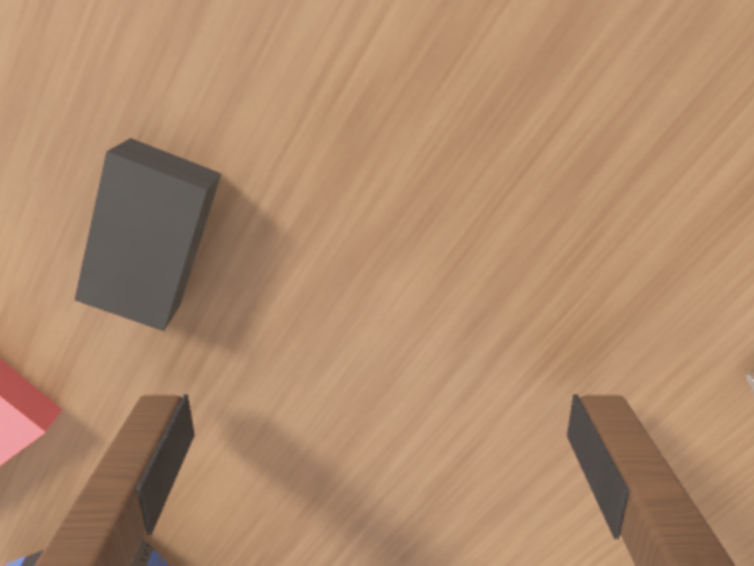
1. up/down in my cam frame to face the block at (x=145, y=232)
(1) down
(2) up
(2) up
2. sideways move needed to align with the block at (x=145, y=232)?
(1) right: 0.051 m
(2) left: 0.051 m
(2) left: 0.051 m
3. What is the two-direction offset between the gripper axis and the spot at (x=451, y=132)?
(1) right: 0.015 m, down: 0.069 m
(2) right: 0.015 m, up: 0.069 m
(2) right: 0.015 m, up: 0.069 m
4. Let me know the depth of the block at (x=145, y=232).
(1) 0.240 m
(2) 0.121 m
(2) 0.121 m
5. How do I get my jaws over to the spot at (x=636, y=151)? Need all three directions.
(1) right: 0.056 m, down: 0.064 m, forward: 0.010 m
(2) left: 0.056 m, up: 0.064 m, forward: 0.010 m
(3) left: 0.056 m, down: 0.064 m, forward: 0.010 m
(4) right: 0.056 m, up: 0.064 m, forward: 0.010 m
(4) right: 0.056 m, up: 0.064 m, forward: 0.010 m
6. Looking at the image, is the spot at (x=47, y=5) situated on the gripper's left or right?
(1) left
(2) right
(1) left
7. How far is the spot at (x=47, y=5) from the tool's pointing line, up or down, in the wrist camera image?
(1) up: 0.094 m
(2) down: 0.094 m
(1) up: 0.094 m
